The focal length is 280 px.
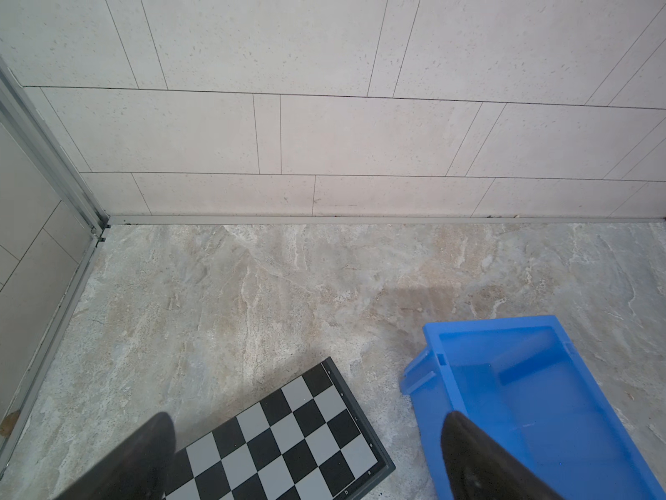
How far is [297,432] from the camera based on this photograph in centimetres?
28.2

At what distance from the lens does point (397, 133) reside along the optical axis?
1.433 ft

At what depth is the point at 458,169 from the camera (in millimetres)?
500

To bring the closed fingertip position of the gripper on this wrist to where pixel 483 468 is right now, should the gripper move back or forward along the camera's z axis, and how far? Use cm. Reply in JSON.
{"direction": "back", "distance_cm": 2.0}

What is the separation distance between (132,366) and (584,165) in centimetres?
76.0

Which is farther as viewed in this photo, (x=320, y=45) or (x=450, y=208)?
(x=450, y=208)

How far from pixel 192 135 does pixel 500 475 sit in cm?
46.6

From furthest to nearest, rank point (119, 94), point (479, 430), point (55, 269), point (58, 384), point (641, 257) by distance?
point (641, 257), point (55, 269), point (119, 94), point (58, 384), point (479, 430)

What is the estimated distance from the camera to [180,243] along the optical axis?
447 mm

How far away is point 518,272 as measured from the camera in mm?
485

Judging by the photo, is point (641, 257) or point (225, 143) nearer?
point (225, 143)

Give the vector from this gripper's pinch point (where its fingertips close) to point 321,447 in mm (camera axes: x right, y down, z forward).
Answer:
(-5, 132, 182)

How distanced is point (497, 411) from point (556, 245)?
32.2cm

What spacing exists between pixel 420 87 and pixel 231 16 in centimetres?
24.7

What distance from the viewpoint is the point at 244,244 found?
0.461 metres

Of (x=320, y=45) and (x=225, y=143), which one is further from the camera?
(x=225, y=143)

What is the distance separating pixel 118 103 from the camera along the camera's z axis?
35.8cm

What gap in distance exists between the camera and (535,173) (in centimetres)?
52.4

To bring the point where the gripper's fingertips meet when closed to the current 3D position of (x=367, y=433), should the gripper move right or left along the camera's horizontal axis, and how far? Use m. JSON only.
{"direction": "right", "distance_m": 0.041}

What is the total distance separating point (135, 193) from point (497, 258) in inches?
24.90

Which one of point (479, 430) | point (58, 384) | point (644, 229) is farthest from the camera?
point (644, 229)

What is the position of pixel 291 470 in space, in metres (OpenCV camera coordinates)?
(-0.041, 0.198, 0.262)

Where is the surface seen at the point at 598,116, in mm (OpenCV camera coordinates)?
(394, -187, 453)

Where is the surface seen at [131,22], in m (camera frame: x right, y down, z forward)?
(-0.225, -0.238, 0.300)

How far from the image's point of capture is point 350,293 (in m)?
0.431

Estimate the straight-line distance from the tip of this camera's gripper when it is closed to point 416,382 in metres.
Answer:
0.262

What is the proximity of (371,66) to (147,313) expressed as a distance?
43.1 cm
